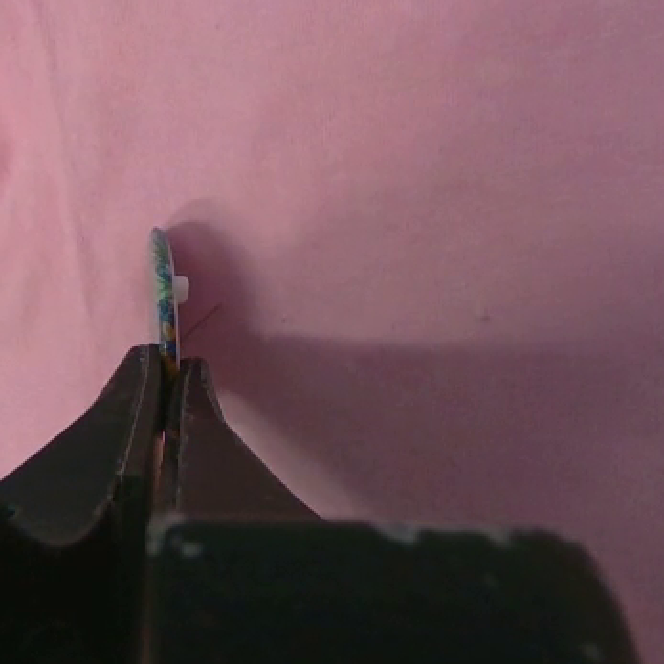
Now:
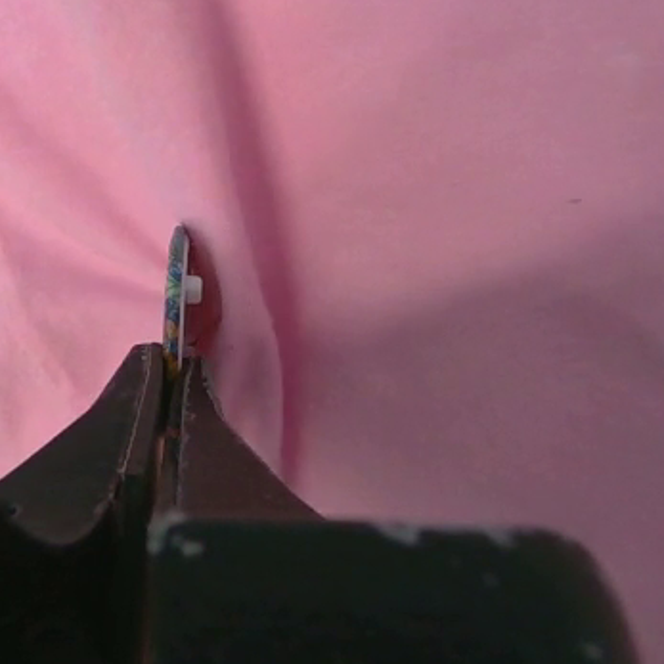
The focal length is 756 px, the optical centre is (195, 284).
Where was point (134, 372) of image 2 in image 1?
on the gripper
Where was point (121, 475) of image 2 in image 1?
on the gripper
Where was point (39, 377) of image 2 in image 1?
hidden
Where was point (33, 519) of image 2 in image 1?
on the gripper
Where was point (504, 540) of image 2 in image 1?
on the gripper
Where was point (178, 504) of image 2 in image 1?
on the gripper
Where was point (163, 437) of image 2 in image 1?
on the gripper
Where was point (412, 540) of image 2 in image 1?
on the gripper
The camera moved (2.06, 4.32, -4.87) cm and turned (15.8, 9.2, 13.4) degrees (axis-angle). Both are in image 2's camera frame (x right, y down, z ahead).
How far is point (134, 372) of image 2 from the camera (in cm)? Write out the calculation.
Same point in image 1: it moves with the camera, so can't triangulate
Estimated depth ≈ 12.9 cm
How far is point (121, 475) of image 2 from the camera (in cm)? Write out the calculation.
Same point in image 1: it moves with the camera, so can't triangulate
Estimated depth ≈ 8.6 cm
